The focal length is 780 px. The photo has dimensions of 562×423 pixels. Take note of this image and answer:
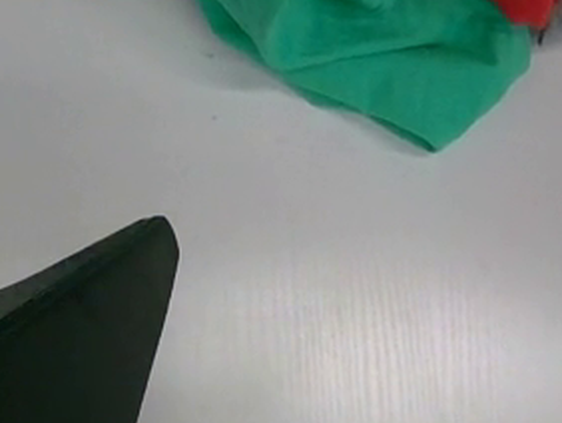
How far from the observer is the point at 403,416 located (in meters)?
0.381

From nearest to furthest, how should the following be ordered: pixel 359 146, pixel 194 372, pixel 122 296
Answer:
pixel 122 296
pixel 194 372
pixel 359 146

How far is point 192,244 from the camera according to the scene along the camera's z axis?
0.384 m

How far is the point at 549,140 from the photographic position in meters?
0.419

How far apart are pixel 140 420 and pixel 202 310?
54 mm

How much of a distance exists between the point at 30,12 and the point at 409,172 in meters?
0.203

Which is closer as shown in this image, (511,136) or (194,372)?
(194,372)

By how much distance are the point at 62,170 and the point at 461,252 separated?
19.8cm

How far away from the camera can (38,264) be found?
1.229 ft

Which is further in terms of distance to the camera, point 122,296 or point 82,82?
point 82,82

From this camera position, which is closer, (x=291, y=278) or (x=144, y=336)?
(x=144, y=336)

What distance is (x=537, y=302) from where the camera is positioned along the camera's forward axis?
0.401 metres

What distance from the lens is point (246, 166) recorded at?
39.4cm

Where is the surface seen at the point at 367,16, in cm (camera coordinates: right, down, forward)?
(4.2, -9.4, 37.3)

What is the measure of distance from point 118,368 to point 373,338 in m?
0.269

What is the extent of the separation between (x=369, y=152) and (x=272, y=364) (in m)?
0.115

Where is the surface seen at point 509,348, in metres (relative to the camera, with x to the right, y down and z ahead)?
(0.116, 0.070, 0.394)

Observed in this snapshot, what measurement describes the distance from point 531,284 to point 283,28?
0.602ft

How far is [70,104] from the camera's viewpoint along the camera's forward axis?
39.0 centimetres

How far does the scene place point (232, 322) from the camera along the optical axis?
38.0 cm

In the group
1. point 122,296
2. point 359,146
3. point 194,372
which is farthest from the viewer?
point 359,146

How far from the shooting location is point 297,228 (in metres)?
0.392

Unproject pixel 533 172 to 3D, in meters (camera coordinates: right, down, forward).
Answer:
(0.138, -0.021, 0.414)
